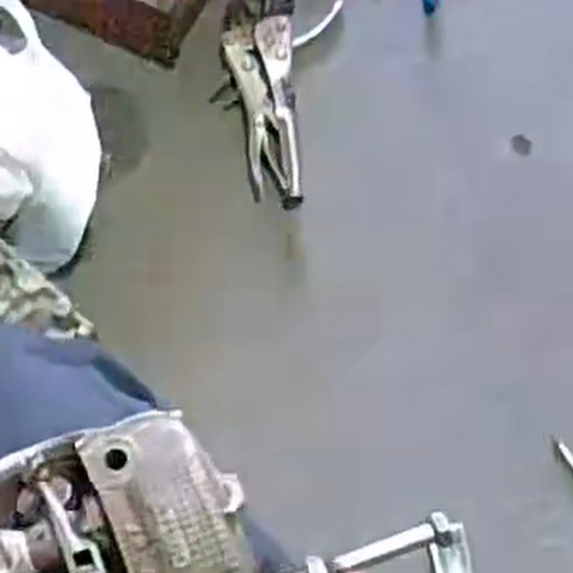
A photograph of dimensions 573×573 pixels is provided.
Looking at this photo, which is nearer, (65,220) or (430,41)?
(65,220)

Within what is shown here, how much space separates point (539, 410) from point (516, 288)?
0.102m

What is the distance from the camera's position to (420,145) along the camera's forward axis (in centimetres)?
87.8

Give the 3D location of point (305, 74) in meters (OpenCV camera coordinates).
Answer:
(0.017, -0.186, 0.890)

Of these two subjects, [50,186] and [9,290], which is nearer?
[9,290]

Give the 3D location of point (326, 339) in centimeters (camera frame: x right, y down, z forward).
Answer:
(3.3, 4.3, 84.7)

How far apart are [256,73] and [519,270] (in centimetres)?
27.8

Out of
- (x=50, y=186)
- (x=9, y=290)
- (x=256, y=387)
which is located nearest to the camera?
(x=9, y=290)

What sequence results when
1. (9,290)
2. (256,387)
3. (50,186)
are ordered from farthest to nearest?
(256,387), (50,186), (9,290)

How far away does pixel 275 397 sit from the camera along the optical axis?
0.851m

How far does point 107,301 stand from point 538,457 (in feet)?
1.198

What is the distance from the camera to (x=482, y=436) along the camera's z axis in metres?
0.816

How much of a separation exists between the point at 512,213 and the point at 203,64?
29.2 centimetres

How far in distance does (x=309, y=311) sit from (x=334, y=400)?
0.075 m

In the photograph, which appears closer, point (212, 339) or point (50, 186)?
point (50, 186)

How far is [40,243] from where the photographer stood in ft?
2.545

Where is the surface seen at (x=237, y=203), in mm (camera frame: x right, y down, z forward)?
(-42, -70, 864)

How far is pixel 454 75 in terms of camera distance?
0.917 m

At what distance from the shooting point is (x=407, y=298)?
85.0cm

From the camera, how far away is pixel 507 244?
86.0 cm

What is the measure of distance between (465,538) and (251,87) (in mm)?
404

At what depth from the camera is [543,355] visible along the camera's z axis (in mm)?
824

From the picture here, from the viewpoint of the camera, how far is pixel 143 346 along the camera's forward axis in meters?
0.858
